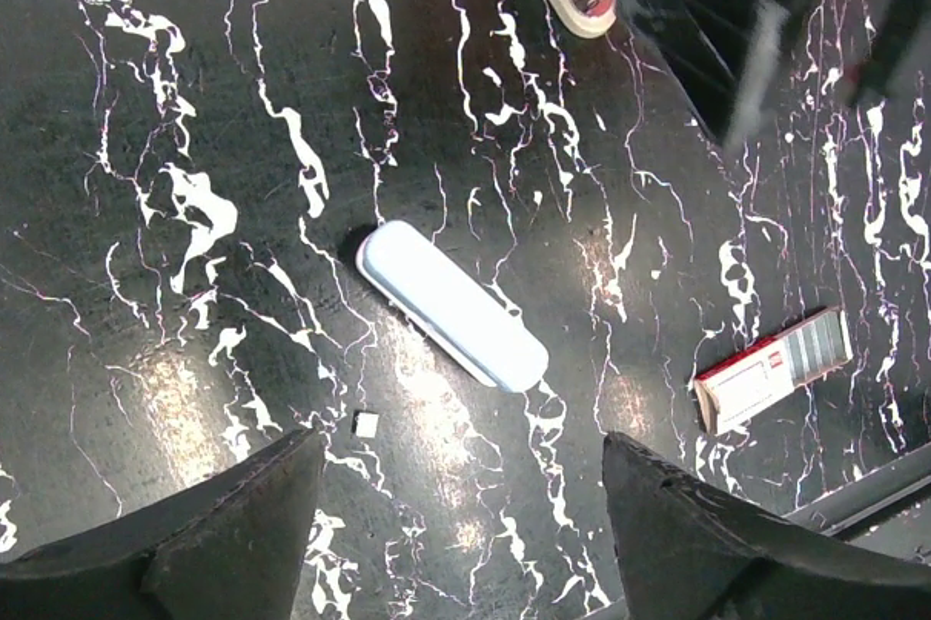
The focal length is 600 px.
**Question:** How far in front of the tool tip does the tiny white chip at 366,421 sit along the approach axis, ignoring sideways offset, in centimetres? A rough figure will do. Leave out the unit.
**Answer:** 10

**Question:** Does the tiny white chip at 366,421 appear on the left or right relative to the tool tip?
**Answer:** left

